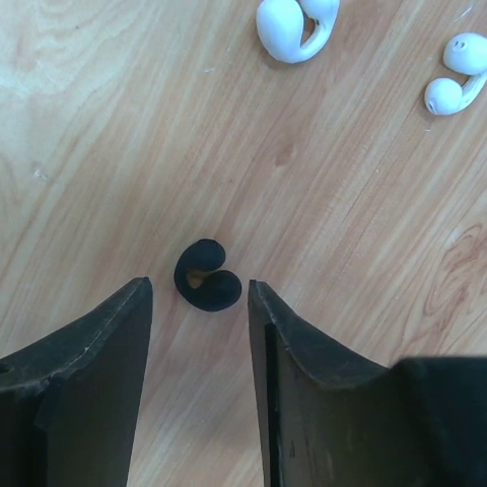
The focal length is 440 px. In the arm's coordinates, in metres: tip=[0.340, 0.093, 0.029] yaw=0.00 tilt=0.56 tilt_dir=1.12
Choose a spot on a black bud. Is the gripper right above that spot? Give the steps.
Black bud: at (220, 292)
Where the gripper would land: (188, 273)
Gap right in the image ≈ 0.011 m
Gap up in the image ≈ -0.009 m
Image right, in the arm's axes = (cos(yaw), sin(yaw)) = (cos(0.00), sin(0.00)) = (1.000, 0.000)
Image up, in the arm's axes = (-sin(yaw), cos(yaw)) = (0.000, 1.000)
Move = gap right × image right + gap up × image up = 0.011 × (1.000, 0.000) + (-0.009) × (0.000, 1.000) = (0.011, -0.009) m
Goal = tip + move = (0.340, 0.093) + (0.011, -0.009) = (0.351, 0.084) m
Length of the move = √(0.011² + (-0.009)²) = 0.014 m
Lined up (within 0.02 m)? 0.014 < 0.02, so yes
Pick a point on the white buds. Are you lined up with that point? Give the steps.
White buds: at (460, 69)
Where the gripper would land: (188, 273)
Gap right in the image ≈ 0.097 m
Gap up in the image ≈ 0.070 m
Image right, in the arm's axes = (cos(yaw), sin(yaw)) = (cos(0.00), sin(0.00)) = (1.000, 0.000)
Image up, in the arm's axes = (-sin(yaw), cos(yaw)) = (0.000, 1.000)
Move = gap right × image right + gap up × image up = 0.097 × (1.000, 0.000) + 0.070 × (0.000, 1.000) = (0.097, 0.070) m
Goal = tip + move = (0.340, 0.093) + (0.097, 0.070) = (0.437, 0.163) m
Length of the move = √(0.097² + 0.070²) = 0.120 m
Lined up (within 0.02 m)? 0.120 ≥ 0.02, so no
